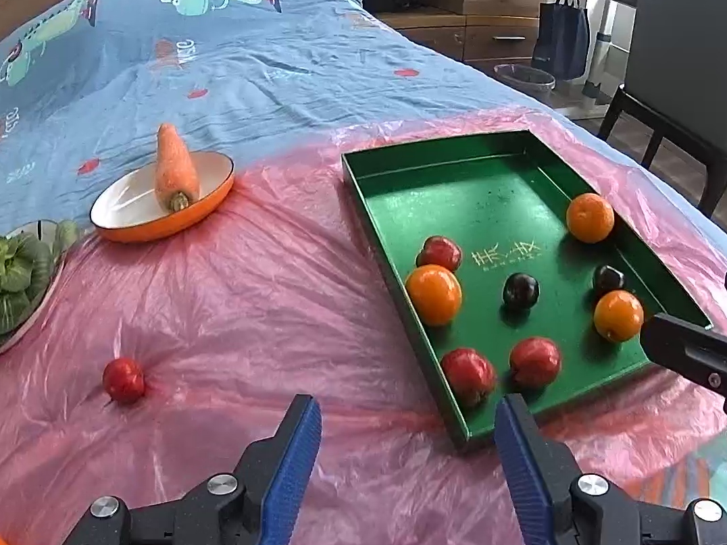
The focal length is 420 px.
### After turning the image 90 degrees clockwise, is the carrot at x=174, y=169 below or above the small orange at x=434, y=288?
above

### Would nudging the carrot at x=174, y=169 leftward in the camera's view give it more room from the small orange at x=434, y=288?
yes

